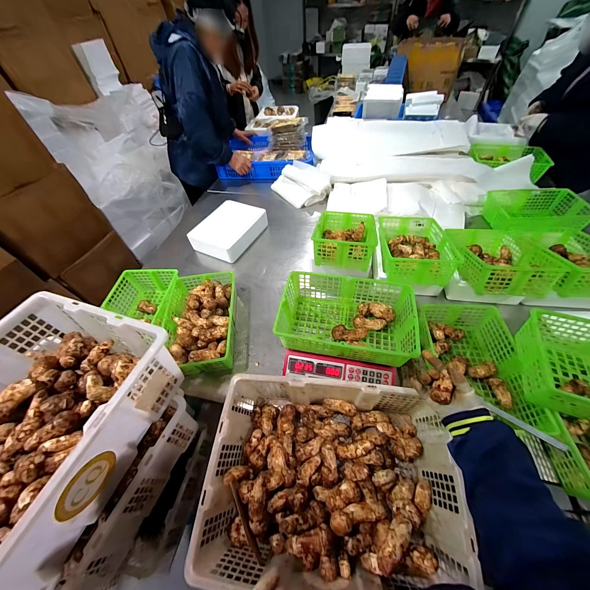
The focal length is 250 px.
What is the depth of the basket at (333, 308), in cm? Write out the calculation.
Opposite edges: (277, 311), (420, 334)
True span ~ 40.3 cm
Span in the image = sqrt((420 - 277)**2 + (334 - 311)**2) = 145 px
Distance from the camera = focal length * true span / span in the image = 250 * 40.3 / 145 = 69.5 cm
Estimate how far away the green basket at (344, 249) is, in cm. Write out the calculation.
Opposite edges: (311, 238), (377, 238)
True span ~ 26.0 cm
Span in the image = 377 - 311 = 66 px
Distance from the camera = focal length * true span / span in the image = 250 * 26.0 / 66 = 98.5 cm
